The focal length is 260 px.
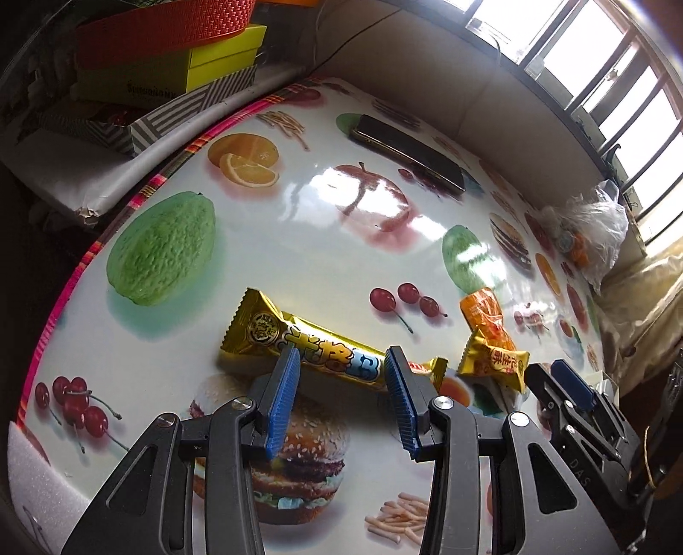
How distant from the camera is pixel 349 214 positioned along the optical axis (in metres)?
0.212

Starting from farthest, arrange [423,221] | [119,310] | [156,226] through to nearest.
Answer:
[423,221]
[156,226]
[119,310]

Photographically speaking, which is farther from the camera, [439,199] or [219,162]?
[439,199]

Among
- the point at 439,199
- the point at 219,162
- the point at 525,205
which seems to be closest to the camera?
the point at 219,162

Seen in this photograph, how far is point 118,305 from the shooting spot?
0.116 metres

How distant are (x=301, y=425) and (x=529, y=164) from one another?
622 mm

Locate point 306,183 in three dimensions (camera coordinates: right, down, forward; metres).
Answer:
(-0.028, -0.088, 0.211)

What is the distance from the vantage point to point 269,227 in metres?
0.178

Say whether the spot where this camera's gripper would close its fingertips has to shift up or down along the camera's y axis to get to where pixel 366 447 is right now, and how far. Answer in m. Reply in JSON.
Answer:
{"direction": "down", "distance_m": 0.060}

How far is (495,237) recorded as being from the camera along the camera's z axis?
0.957ft

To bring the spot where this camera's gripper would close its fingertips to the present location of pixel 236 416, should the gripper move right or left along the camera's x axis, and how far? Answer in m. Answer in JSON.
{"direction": "left", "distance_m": 0.032}

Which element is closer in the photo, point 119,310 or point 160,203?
point 119,310

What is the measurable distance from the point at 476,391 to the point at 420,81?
1.658ft

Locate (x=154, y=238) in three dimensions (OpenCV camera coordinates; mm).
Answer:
(-123, -33, 141)

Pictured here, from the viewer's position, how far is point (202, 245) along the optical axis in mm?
154

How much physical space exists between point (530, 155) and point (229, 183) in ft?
1.890

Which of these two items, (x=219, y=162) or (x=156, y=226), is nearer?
(x=156, y=226)

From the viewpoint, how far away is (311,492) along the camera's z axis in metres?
0.113

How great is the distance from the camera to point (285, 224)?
184 millimetres

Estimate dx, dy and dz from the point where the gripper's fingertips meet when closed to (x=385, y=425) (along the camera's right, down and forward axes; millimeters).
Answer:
(29, 51, 14)

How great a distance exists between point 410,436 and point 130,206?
0.225 m

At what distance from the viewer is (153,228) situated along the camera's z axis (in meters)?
0.144

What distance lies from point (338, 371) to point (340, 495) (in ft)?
0.254

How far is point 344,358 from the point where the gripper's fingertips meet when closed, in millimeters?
4

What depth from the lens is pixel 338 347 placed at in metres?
0.133

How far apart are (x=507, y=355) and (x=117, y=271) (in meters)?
0.290

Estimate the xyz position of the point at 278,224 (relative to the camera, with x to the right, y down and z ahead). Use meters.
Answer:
(-0.043, -0.045, 0.182)
